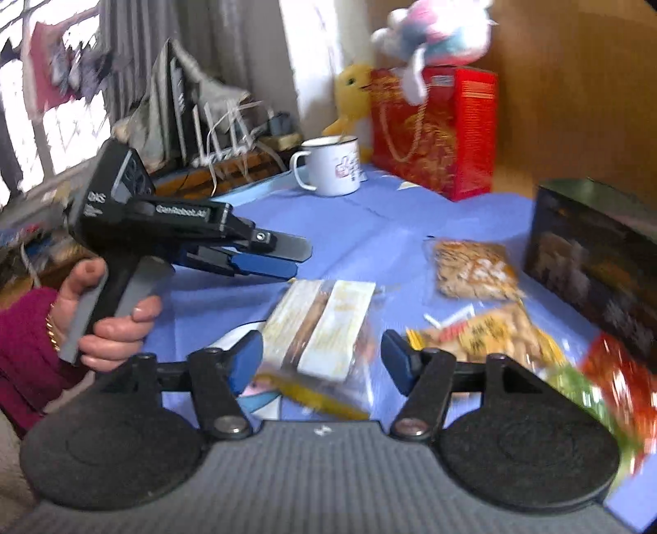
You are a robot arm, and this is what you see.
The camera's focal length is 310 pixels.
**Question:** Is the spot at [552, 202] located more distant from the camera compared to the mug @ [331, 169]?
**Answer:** no

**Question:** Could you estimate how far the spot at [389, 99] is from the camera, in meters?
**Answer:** 0.458

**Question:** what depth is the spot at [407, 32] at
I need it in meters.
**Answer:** 0.329

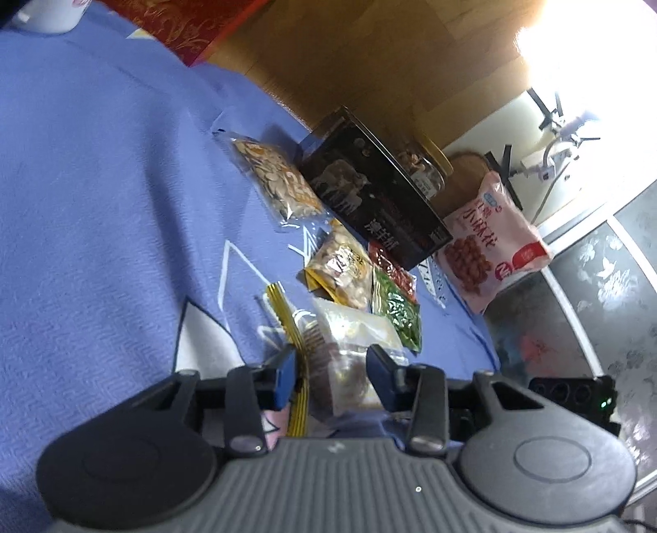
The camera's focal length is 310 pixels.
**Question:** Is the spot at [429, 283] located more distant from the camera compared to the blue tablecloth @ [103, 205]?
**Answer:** yes

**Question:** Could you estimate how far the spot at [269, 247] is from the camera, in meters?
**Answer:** 0.199

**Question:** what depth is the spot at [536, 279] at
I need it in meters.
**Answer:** 0.739

